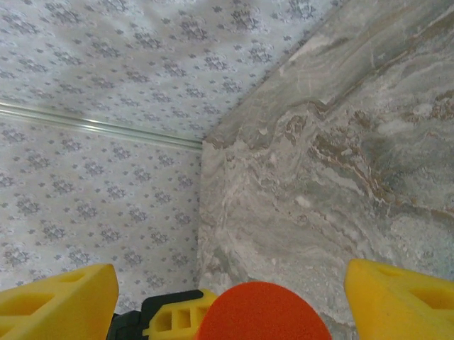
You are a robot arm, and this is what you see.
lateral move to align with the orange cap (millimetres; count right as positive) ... 9
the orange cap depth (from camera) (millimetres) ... 101
